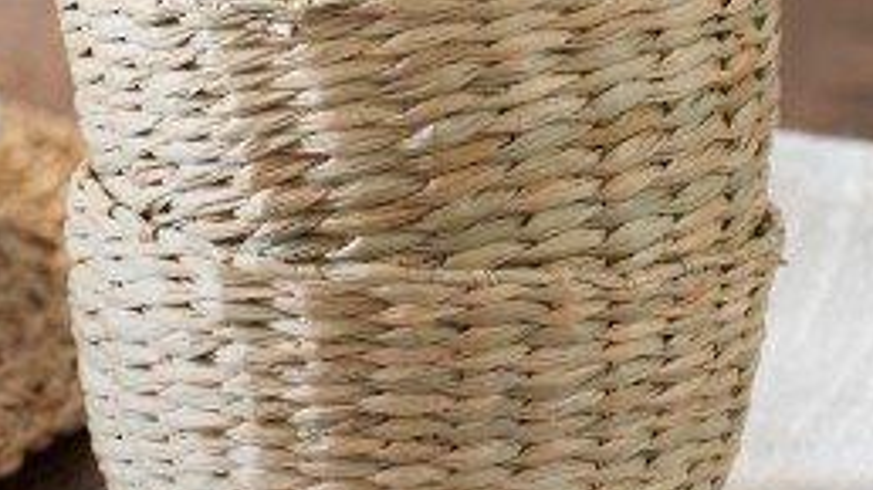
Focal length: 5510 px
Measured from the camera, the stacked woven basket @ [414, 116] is 88.6 centimeters away.
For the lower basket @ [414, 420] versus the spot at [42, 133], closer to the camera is the lower basket @ [414, 420].
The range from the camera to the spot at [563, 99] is 89.0 centimeters.
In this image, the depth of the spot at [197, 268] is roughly 90.7 centimeters.
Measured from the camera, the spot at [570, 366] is 90.5 centimeters away.
